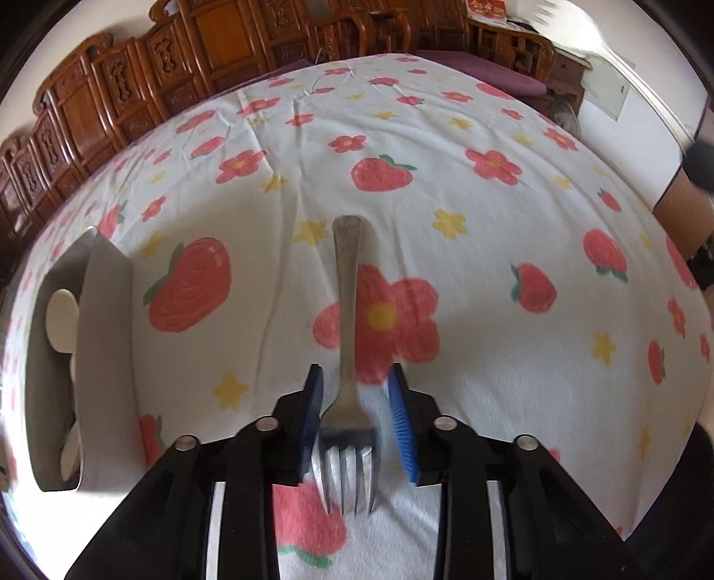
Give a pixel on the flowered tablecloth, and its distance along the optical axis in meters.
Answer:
(491, 250), 0.160 meters

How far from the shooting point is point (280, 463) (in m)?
0.066

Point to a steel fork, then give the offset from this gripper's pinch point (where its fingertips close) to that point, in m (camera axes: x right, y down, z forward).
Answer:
(346,357), offset (-0.004, -0.008, 0.004)

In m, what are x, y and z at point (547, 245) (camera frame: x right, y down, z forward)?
(0.137, -0.042, 0.160)

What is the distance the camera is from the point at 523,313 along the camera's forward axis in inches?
5.48

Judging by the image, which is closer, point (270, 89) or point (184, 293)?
point (184, 293)

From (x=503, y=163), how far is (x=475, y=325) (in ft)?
0.565

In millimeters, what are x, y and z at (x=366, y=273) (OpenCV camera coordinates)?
(6, -18, 159)

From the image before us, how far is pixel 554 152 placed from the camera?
0.711 ft

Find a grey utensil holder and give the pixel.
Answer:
[104, 339]

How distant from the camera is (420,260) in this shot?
161 millimetres

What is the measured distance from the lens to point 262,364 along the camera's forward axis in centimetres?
13.9

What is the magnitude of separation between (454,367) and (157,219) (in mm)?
286

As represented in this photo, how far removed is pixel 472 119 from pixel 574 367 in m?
0.284

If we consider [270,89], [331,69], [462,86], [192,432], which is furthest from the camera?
[331,69]

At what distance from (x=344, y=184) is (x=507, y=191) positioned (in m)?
0.133

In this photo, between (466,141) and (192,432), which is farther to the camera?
(466,141)

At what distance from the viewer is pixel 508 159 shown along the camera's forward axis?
207 mm

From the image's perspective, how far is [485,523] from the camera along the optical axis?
3.9cm

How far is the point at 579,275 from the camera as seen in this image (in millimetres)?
146
